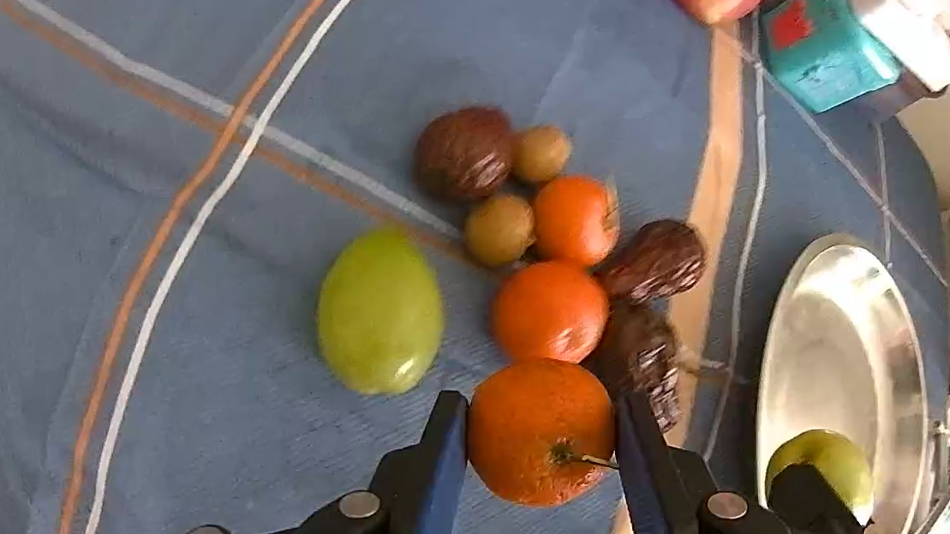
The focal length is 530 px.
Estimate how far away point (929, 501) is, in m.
0.314
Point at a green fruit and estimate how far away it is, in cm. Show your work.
Position in the image: (381, 299)
Endpoints: (380, 229), (380, 392)
Size in the image = 392 - 229 = 163 px
Actual size ≈ 4.8 cm
Distance = focal length × actual size / size in the image = 530 × 4.8 / 163 = 15.6 cm
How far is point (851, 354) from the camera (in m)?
0.308
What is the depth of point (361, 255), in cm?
14.6
